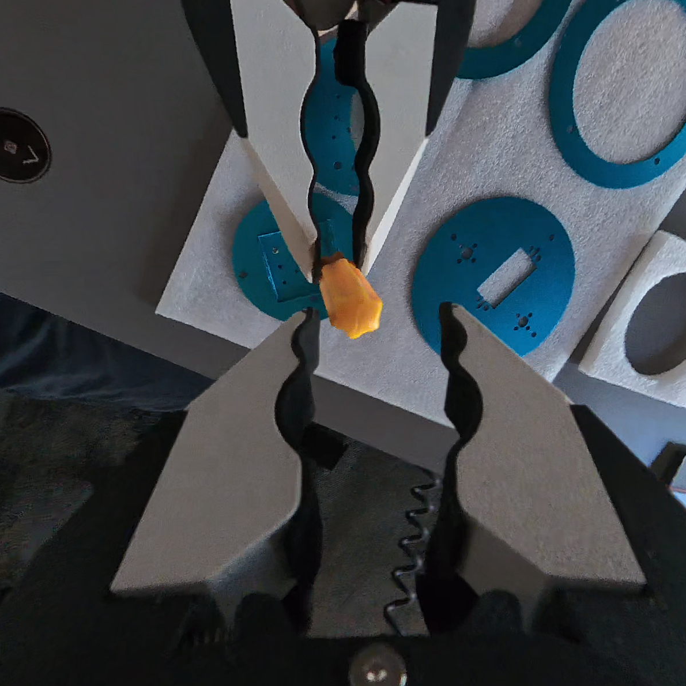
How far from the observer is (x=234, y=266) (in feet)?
0.925

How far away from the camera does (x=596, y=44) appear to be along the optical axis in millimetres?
263

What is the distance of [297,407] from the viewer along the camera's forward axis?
104 mm

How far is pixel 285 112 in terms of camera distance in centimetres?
16.1

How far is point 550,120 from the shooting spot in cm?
27.5

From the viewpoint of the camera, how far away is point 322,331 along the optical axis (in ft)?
1.017

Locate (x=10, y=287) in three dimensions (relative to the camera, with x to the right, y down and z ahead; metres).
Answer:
(-0.182, -0.031, 0.277)

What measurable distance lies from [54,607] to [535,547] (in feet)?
0.214

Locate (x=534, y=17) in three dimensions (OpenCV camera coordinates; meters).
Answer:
(0.107, -0.181, 0.252)

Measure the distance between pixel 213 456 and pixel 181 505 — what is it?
0.43 inches

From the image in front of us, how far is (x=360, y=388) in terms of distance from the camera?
1.083 ft

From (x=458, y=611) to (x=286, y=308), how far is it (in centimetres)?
32.9

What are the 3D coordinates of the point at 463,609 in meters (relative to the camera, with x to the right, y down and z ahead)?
(0.110, 0.242, 0.408)

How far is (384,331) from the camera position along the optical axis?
0.316 metres

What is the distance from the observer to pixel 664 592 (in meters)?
0.057
